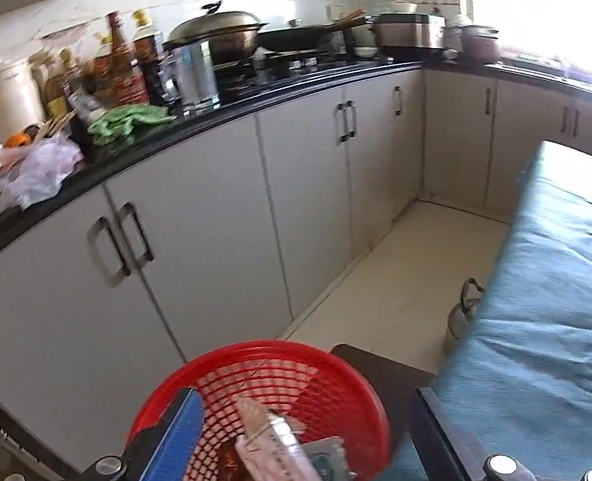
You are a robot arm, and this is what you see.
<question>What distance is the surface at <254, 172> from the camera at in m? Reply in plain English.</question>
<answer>Looks like 0.848 metres.</answer>
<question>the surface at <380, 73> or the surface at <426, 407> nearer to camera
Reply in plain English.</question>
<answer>That's the surface at <426, 407>.</answer>
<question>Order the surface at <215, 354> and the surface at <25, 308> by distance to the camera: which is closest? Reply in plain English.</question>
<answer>That's the surface at <215, 354>.</answer>
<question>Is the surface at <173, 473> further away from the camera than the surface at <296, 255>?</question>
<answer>nope</answer>
